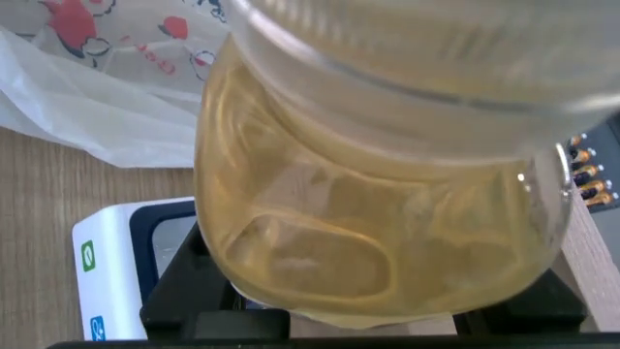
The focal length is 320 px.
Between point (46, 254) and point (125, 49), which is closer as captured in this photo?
point (46, 254)

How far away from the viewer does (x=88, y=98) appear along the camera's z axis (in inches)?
9.70

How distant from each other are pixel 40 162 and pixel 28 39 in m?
0.099

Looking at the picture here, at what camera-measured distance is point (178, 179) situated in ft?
0.950

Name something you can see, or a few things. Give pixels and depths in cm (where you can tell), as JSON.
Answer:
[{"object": "shopping bag", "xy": [107, 78], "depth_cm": 26.9}, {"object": "bottle", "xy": [379, 184]}, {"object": "scanner", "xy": [136, 263], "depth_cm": 18.5}]

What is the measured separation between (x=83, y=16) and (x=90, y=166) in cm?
13.6

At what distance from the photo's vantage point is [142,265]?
0.615ft

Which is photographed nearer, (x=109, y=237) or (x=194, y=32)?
(x=109, y=237)

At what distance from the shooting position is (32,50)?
23.1 centimetres

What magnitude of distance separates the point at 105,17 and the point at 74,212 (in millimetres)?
182

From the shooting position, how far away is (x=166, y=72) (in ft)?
1.045

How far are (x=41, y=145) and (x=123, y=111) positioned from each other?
0.203 feet

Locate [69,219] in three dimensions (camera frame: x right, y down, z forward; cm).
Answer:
(-16.4, 3.3, 21.6)

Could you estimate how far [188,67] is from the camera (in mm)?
341

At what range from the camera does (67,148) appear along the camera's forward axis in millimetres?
231

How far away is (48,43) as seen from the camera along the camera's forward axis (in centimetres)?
24.7

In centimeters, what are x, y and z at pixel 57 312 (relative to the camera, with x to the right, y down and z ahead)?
(-15.5, 8.7, 19.5)

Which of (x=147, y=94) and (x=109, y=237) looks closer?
(x=109, y=237)
